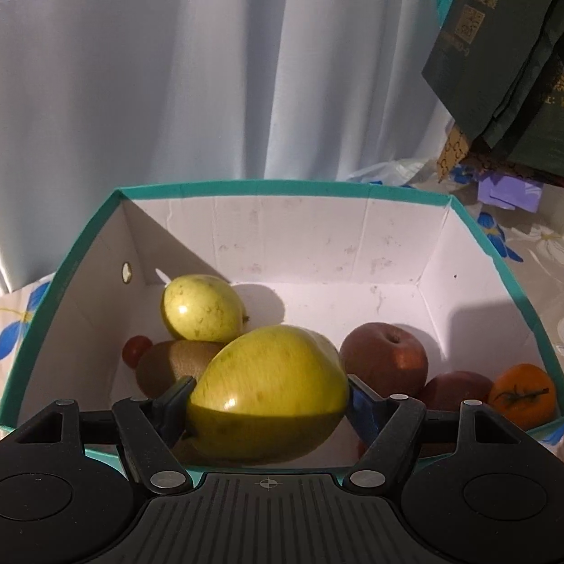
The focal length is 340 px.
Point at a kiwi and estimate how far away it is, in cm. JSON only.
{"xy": [171, 360], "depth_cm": 22.0}
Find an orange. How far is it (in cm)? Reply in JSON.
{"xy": [524, 393], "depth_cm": 12.7}
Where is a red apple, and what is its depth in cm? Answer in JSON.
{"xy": [385, 356], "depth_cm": 20.3}
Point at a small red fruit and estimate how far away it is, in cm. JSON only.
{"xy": [136, 346], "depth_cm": 24.8}
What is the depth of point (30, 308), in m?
0.299
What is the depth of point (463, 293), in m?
0.246
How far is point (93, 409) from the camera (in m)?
0.208
